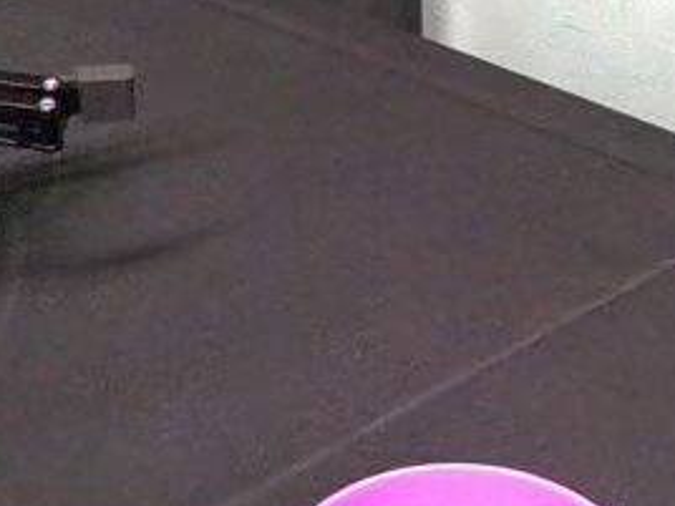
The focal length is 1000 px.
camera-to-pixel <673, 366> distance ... 33 cm
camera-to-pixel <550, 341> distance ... 35 cm
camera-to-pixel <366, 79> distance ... 58 cm
